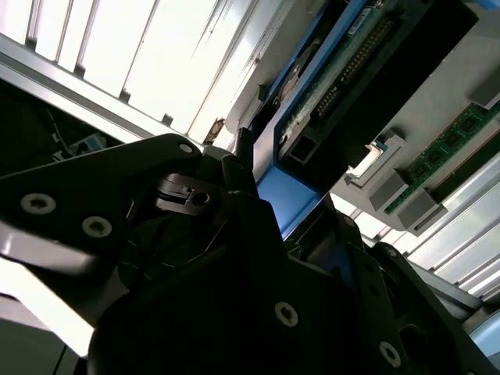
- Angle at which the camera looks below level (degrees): 59
